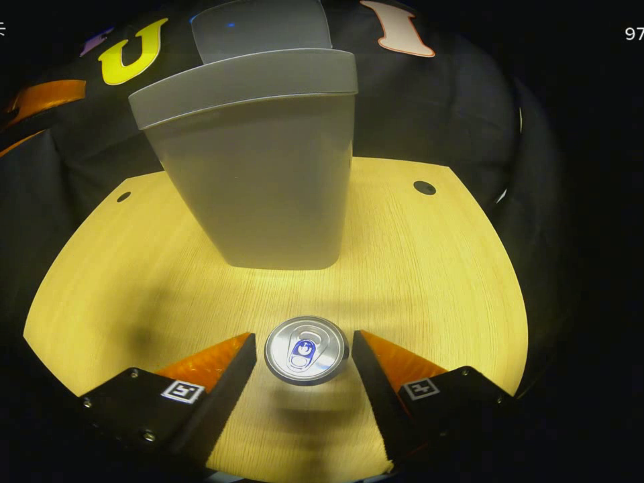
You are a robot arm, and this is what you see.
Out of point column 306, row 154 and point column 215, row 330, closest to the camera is point column 306, row 154.
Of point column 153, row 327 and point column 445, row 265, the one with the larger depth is point column 445, row 265.
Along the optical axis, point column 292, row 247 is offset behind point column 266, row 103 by 13.2 cm.
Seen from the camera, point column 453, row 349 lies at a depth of 19.8 cm.
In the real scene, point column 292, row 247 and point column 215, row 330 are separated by 14.9 cm, point to point.
